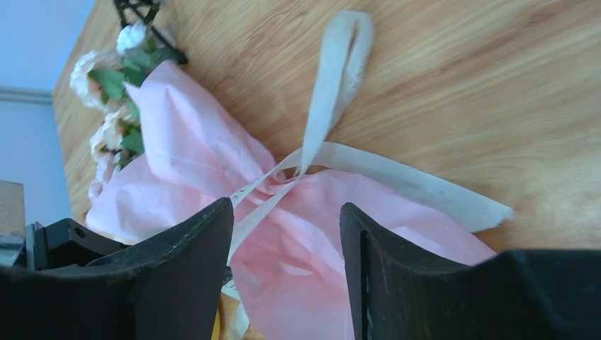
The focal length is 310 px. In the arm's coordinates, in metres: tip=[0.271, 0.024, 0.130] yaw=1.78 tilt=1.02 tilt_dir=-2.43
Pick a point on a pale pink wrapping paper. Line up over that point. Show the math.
Pale pink wrapping paper: at (203, 159)
Going straight down, the gripper lands at: (374, 188)
Gap right in the image ~ -0.156 m
Gap up in the image ~ 0.022 m
Image right, in the arm's axes = (cos(yaw), sin(yaw)) = (cos(1.78), sin(1.78)) = (-0.208, 0.978)
Image up, in the arm's axes = (-sin(yaw), cos(yaw)) = (-0.978, -0.208)
Move = gap right * image right + gap up * image up = -0.156 * (-0.208, 0.978) + 0.022 * (-0.978, -0.208) = (0.011, -0.157) m
New position = tip + move = (0.271, 0.024) + (0.011, -0.157) = (0.282, -0.133) m
Distance to move = sqrt(0.011**2 + (-0.157)**2) = 0.157 m
Lined up already (within 0.02 m)? 0.157 >= 0.02, so no
